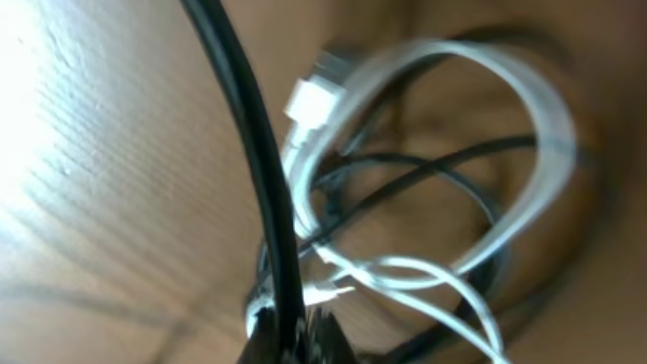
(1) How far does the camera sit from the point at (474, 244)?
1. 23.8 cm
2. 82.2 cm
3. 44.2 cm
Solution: 1
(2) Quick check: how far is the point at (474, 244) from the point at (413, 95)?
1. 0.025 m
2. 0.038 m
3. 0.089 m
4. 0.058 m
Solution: 3
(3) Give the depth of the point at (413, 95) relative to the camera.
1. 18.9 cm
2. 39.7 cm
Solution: 1
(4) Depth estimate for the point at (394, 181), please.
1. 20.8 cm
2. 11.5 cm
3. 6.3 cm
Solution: 1
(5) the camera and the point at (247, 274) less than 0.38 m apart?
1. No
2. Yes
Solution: 2
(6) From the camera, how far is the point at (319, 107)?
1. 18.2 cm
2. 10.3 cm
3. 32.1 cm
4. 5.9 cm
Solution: 1
